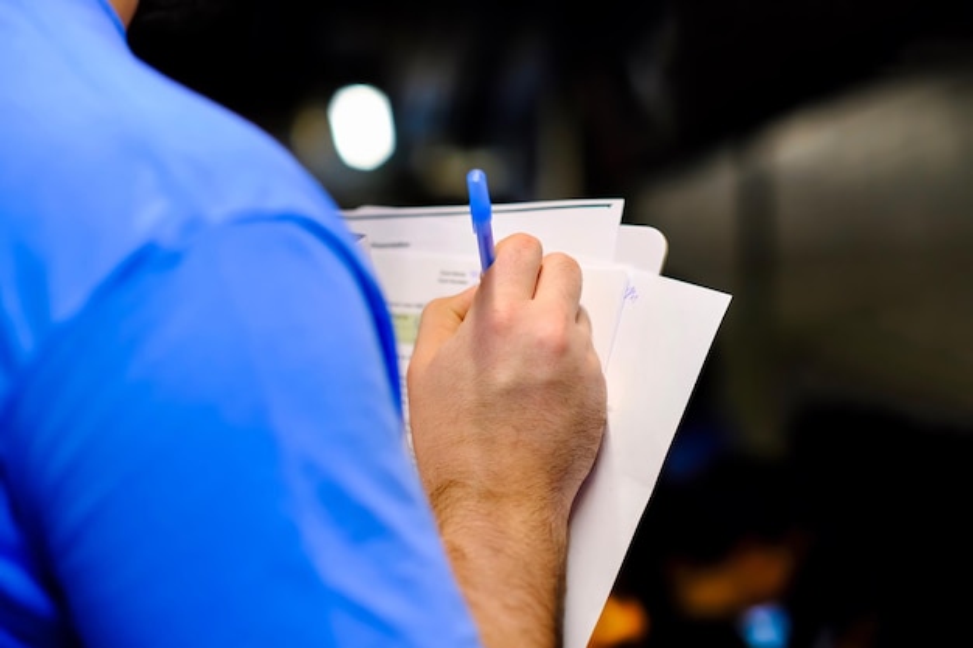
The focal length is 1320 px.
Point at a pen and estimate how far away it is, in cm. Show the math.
Location: (481, 215)
Opposite edges: (474, 170), (485, 271)
Span in the image = √((485 - 474)² + (271 - 170)²) = 102 px
Real span ≈ 6.0 cm
Distance = focal length × real span / span in the image = 1320 × 6.0 / 102 = 77.6 cm
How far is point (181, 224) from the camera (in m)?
0.55
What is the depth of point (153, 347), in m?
0.54
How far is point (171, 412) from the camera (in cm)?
54.1
